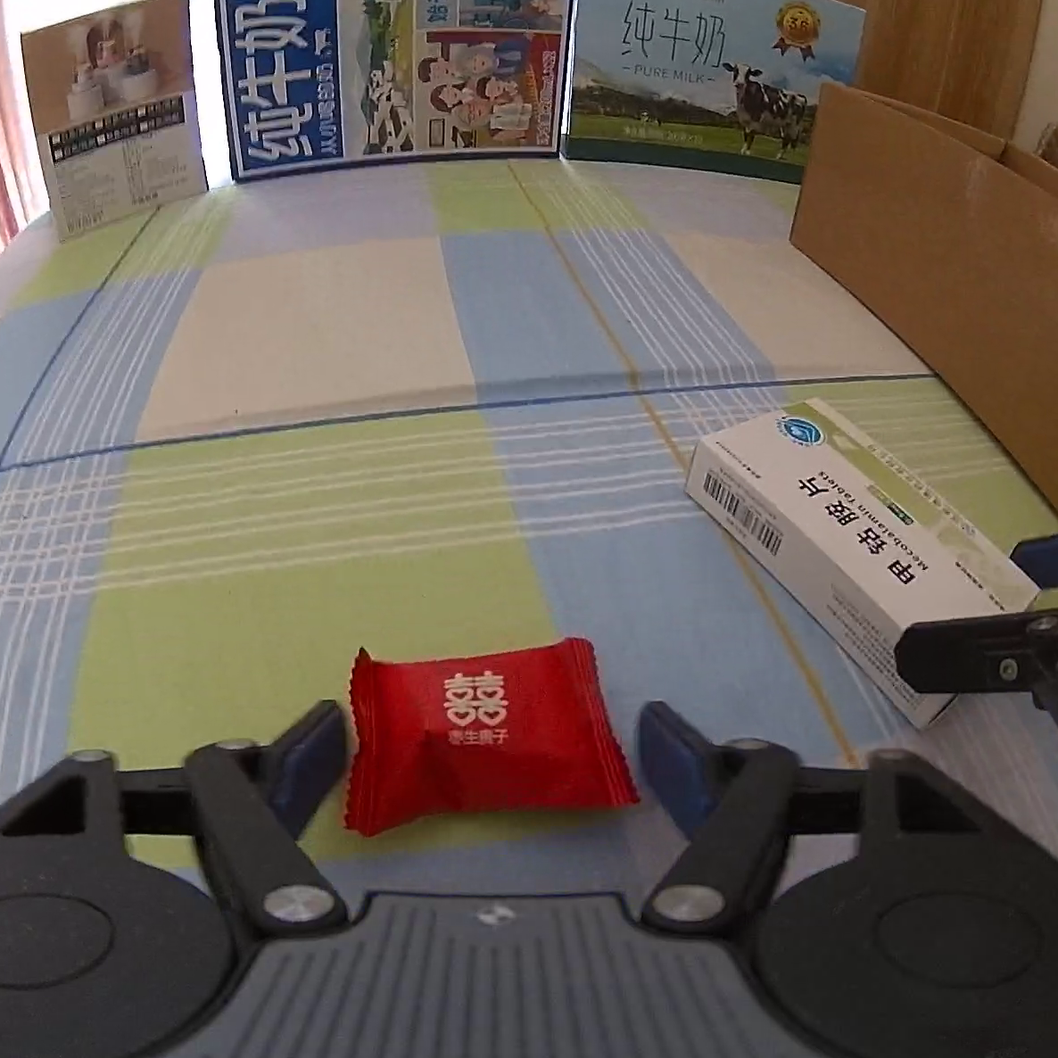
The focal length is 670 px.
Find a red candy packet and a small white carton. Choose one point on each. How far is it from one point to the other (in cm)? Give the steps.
Red candy packet: pixel (485, 739), depth ≈ 13.5 cm
Small white carton: pixel (120, 153), depth ≈ 38.1 cm
Difference across the image ≈ 44.2 cm
Depth difference = 38.1 - 13.5 = 24.6 cm
Straight-line distance = √(difference across the image² + depth difference²) = √(44.2² + 24.6²) = 50.6 cm
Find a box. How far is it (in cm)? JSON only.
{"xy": [855, 545], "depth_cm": 18.5}
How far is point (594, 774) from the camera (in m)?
0.133
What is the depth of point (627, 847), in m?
0.148
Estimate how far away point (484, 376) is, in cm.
27.6
